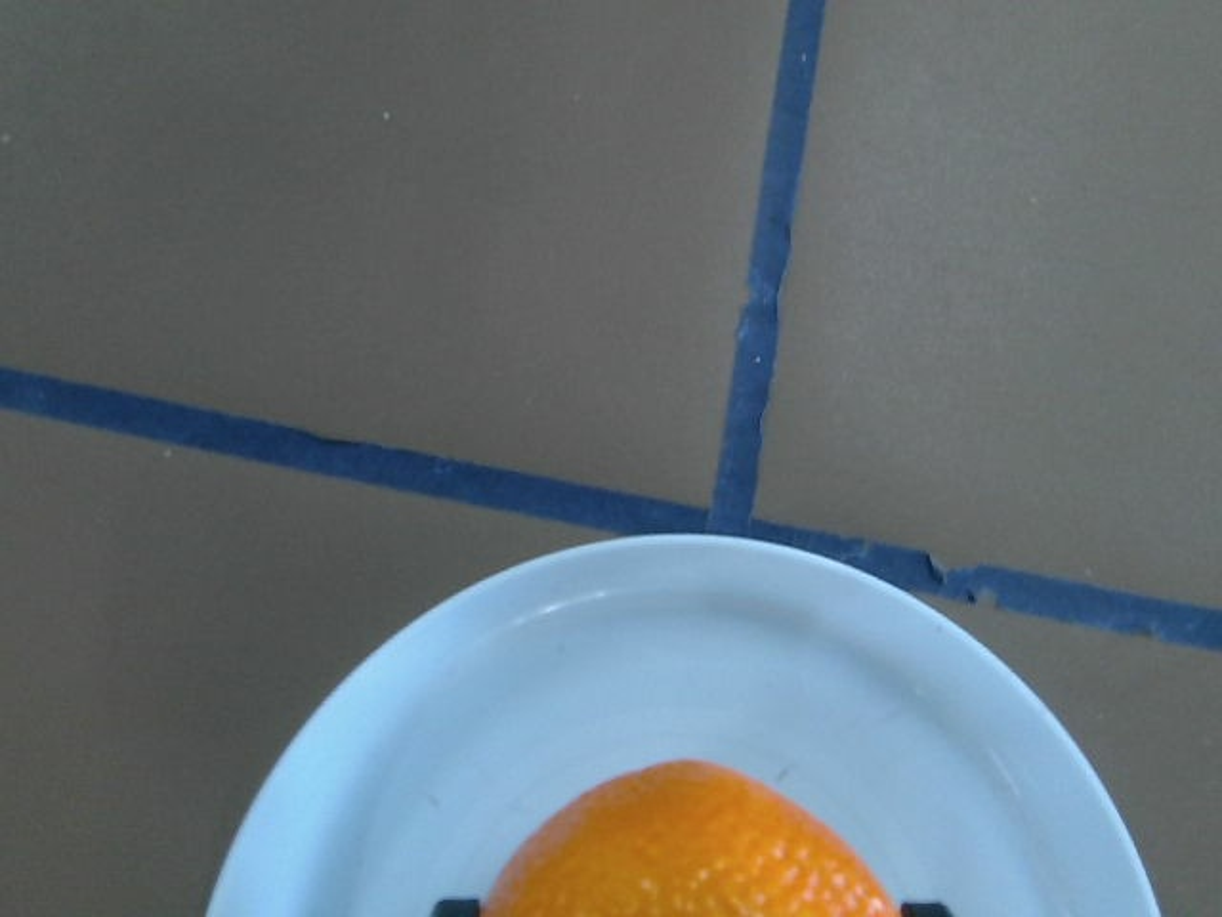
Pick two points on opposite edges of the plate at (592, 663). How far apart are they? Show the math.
Actual span ≈ 15.7 cm
Opposite edges: (304, 725), (1060, 725)
Span in pixels = 1060 − 304 = 756 px
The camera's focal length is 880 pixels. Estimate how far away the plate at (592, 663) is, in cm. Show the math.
Depth = focal length × actual span ÷ span in pixels = 880 × 15.7 ÷ 756 = 18.3 cm
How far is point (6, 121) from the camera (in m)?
0.22
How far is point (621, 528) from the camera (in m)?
0.20
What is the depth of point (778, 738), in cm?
19.2
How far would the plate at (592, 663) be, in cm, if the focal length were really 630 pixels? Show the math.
Depth = focal length × actual span ÷ span in pixels = 630 × 15.7 ÷ 756 = 13.1 cm
